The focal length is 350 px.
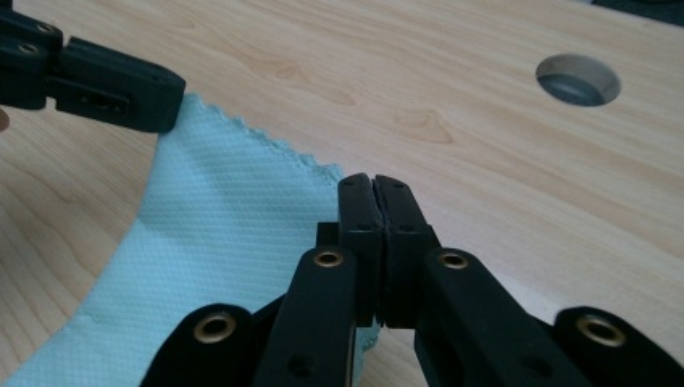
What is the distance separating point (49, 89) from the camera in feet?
0.391

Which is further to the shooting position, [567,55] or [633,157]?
[567,55]

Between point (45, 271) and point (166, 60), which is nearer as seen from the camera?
point (45, 271)

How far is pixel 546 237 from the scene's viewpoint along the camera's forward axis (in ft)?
0.562

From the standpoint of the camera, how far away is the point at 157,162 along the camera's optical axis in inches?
6.06

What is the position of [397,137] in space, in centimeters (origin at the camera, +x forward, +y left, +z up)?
(21.1, -3.4, 3.3)

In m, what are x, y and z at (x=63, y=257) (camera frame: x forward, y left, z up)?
(0.187, 0.149, -0.034)

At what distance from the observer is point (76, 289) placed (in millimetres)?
176

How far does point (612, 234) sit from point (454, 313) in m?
0.159

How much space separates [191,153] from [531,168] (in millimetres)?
174

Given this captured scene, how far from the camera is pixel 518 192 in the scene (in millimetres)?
186

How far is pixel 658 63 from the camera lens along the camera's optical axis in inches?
8.93

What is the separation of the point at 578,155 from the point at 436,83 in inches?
3.73

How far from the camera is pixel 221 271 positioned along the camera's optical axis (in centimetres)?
14.0

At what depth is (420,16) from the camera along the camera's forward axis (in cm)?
27.1

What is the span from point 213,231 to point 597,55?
267 mm

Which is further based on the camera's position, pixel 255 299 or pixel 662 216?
pixel 662 216
